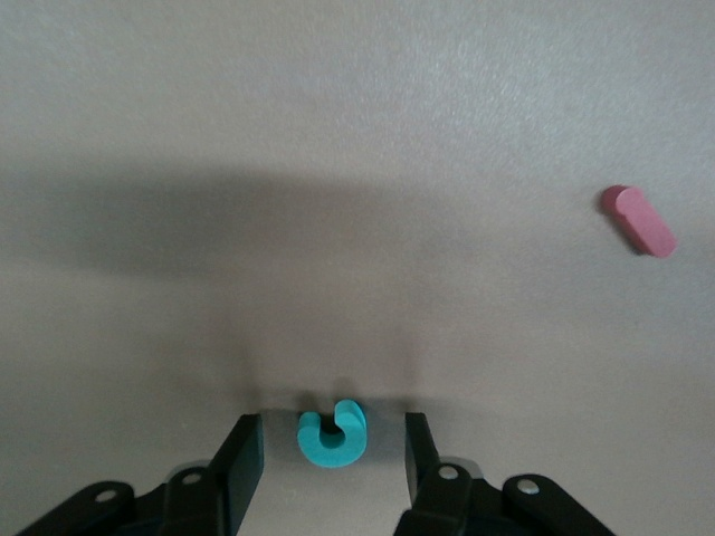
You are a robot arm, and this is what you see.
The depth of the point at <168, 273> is 14cm.
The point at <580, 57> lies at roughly 13cm from the camera.
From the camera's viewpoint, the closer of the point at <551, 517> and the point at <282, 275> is the point at <551, 517>.
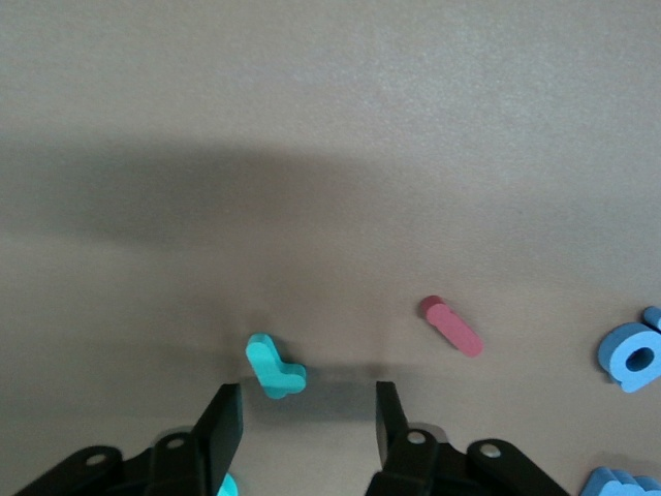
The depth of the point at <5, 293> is 14cm.
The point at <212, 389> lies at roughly 16cm from the camera.
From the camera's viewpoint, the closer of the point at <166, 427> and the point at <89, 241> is the point at <89, 241>.
